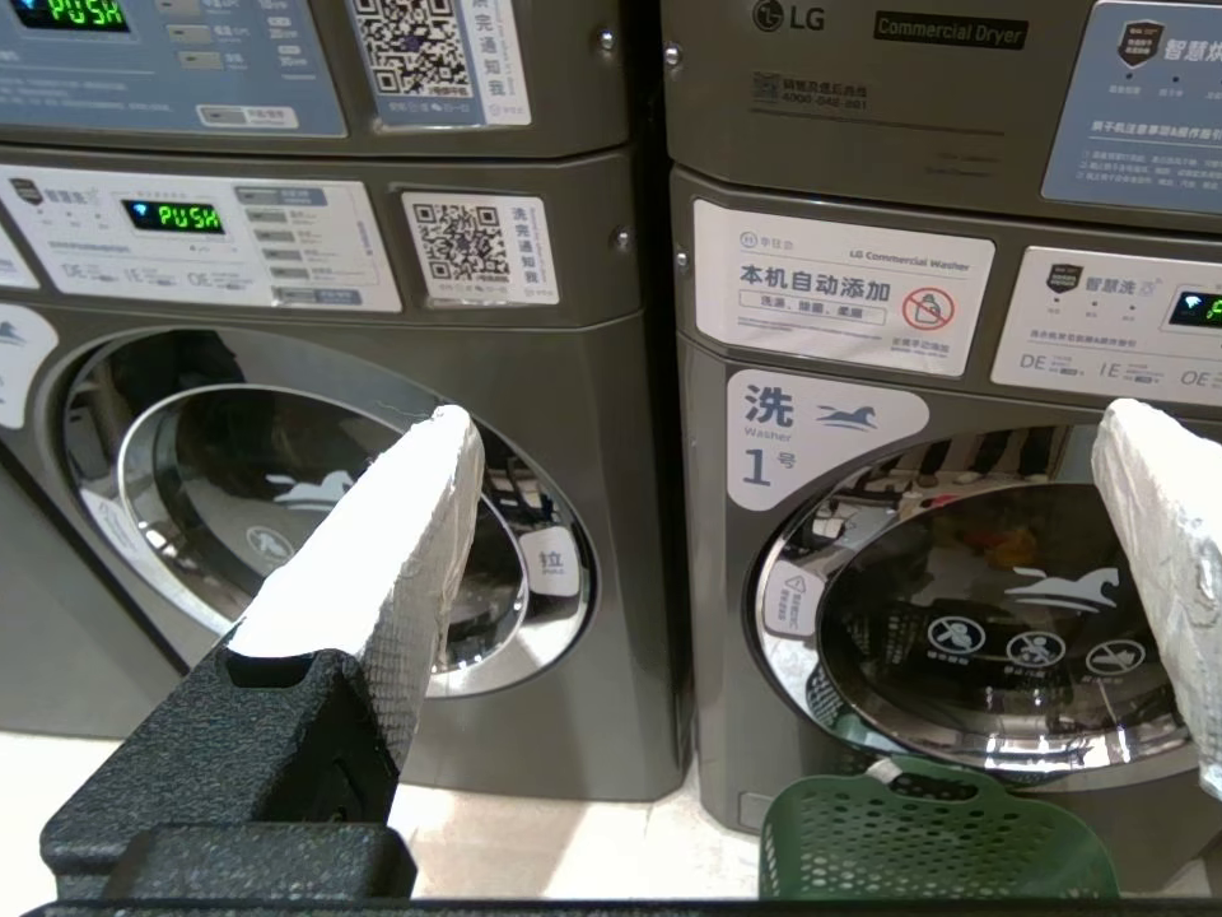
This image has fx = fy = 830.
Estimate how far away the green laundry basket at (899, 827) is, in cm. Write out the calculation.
Physical size ≈ 35.6 cm
Edge pixels: (763, 829), (1085, 826)
Size in the image = √((1085 - 763)² + (829 - 826)²) = 322 px
Distance from the camera = focal length · physical size / size in the image = 830 · 35.6 / 322 = 91.8 cm
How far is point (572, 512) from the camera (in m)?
0.792
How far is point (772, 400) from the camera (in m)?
0.629
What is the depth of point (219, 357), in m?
0.692
